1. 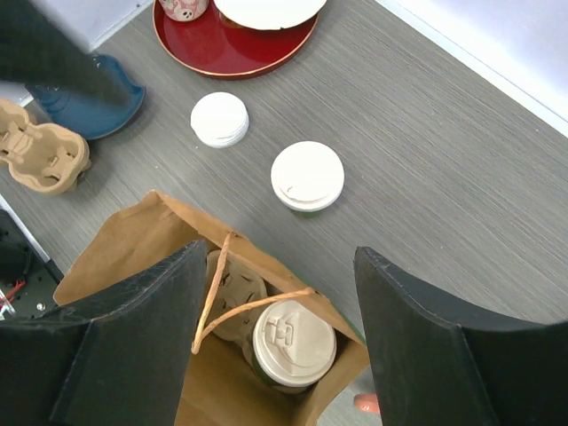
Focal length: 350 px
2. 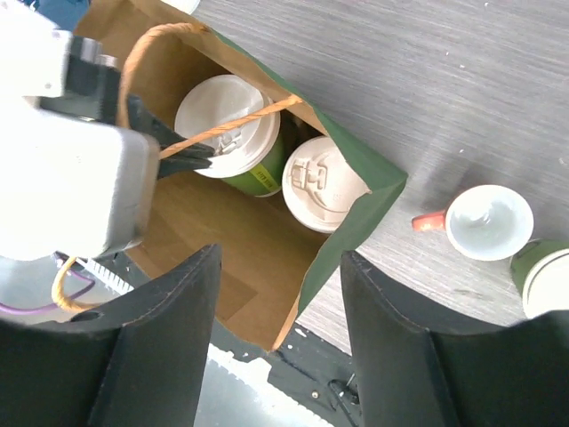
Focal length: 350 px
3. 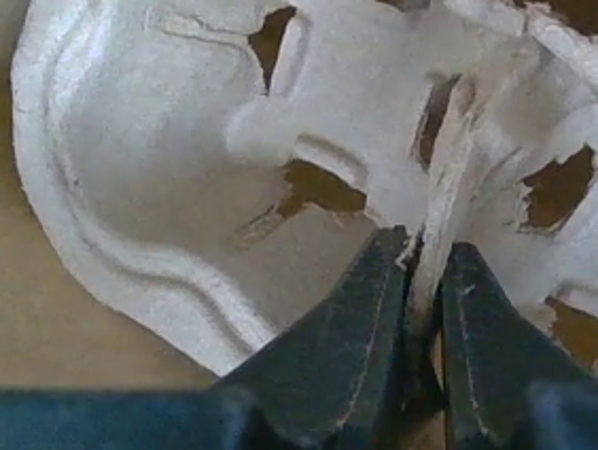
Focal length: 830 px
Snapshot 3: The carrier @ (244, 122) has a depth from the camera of 19.5 cm.
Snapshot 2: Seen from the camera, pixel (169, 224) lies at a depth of 28.0 cm.
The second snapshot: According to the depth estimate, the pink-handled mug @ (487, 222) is 36.2 cm from the camera.
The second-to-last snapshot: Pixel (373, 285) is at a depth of 9.9 cm.
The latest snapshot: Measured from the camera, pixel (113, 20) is 17.4 cm away.
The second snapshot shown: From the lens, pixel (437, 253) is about 40.7 cm away.
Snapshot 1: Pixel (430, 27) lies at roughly 60.1 cm from the camera.
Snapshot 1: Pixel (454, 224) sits 50.9 cm from the camera.
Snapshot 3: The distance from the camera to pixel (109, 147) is 18.0 cm.
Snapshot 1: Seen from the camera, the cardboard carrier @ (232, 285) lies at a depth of 49.3 cm.
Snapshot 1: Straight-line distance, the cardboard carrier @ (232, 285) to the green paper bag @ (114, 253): 22.6 cm.
